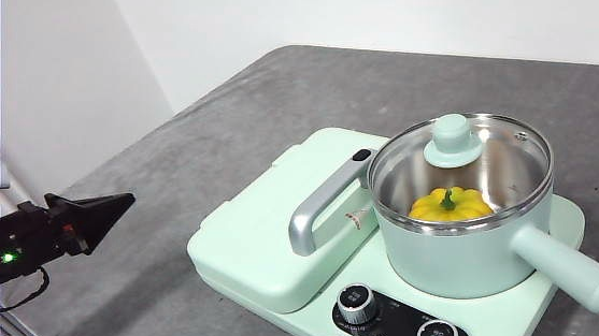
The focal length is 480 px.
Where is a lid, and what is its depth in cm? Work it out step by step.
Location: (510, 168)
Edges: (370, 188), (552, 159)
Size in pixels = √((552 − 370)² + (188 − 159)²) = 184 px
Actual size ≈ 15.3 cm
Distance from the camera = focal length × actual size / size in pixels = 480 × 15.3 / 184 = 39.9 cm
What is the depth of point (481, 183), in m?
0.447
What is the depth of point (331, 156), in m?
0.575
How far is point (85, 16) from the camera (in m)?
1.357
